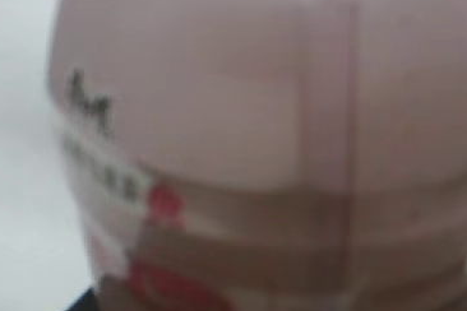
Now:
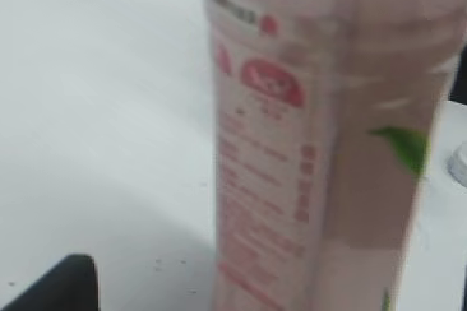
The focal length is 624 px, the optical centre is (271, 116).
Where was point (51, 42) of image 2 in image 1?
out of view
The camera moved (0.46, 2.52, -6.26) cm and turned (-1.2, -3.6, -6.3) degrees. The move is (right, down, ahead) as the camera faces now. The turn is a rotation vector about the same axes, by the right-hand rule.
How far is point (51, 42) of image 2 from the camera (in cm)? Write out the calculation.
Match in image 1: out of view, so can't triangulate
Estimated depth: about 40.2 cm
